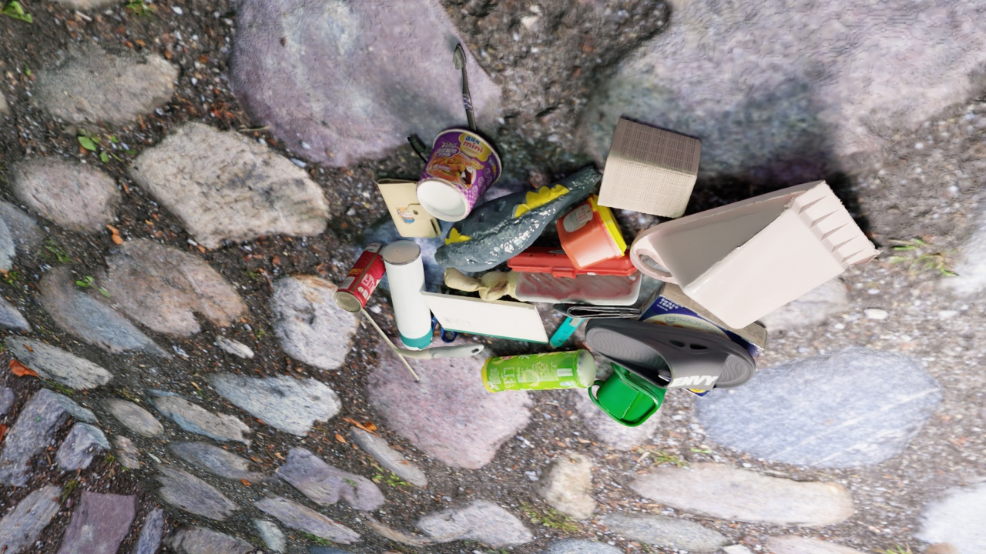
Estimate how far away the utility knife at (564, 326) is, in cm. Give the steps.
Edge pixels: (560, 303), (560, 347)
Real size across the line of sight ≈ 7.6 cm
Apparent size = 347 − 303 = 44 px
Focal length ≈ 710 px
Distance = focal length × real size ÷ apparent size = 710 × 7.6 ÷ 44 = 122.6 cm
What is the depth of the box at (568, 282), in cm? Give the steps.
Edge pixels: (510, 268), (640, 274)
Real size across the line of sight ≈ 20.2 cm
Apparent size = √((640 − 510)² + (274 − 268)²) = 130 px
Distance = focal length × real size ÷ apparent size = 710 × 20.2 ÷ 130 = 110.3 cm
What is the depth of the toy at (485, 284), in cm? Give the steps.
Edge pixels: (444, 282), (517, 286)
Real size across the line of sight ≈ 12.2 cm
Apparent size = √((517 − 444)² + (286 − 282)²) = 73 px
Distance = focal length × real size ÷ apparent size = 710 × 12.2 ÷ 73 = 118.7 cm
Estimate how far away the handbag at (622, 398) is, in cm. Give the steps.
Edge pixels: (594, 381), (655, 412)
Real size across the line of sight ≈ 12.5 cm
Apparent size = √((655 − 594)² + (412 − 381)²) = 68 px
Distance = focal length × real size ÷ apparent size = 710 × 12.5 ÷ 68 = 130.5 cm
